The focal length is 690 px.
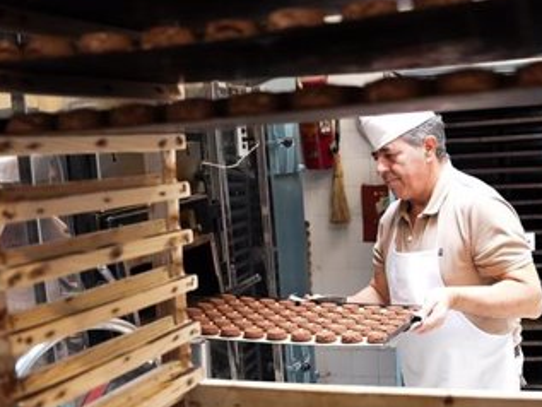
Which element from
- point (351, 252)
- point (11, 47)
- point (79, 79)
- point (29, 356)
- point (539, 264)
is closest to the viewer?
point (11, 47)

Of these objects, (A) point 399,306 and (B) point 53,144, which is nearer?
(B) point 53,144

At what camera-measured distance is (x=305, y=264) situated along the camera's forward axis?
4034 mm

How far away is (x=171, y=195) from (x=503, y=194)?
2.58 m

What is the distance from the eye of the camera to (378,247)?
3127 millimetres

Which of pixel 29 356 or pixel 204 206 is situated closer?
pixel 29 356

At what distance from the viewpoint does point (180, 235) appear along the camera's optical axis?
1745mm

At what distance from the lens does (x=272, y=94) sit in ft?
3.58

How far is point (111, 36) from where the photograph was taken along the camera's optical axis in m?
1.08

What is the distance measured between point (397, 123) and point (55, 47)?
5.79 ft

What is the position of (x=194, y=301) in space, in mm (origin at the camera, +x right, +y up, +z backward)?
(-335, -431, -2978)

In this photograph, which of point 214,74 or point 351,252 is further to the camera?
point 351,252

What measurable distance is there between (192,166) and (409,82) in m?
2.06

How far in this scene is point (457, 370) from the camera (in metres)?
2.69

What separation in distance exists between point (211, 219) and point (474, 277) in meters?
1.17

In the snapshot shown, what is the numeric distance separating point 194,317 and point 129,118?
1645mm

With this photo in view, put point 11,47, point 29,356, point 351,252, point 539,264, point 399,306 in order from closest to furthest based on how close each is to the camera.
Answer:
point 11,47 → point 29,356 → point 399,306 → point 539,264 → point 351,252

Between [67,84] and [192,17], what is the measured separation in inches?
11.6

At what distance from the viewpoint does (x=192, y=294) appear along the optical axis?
308cm

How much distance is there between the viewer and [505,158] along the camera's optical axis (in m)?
3.86

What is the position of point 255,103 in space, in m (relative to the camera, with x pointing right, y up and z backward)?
(-0.02, 0.15, -1.09)

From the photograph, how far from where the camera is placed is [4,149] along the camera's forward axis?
123 cm

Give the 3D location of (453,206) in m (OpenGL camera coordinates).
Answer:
(0.73, -0.01, -2.73)
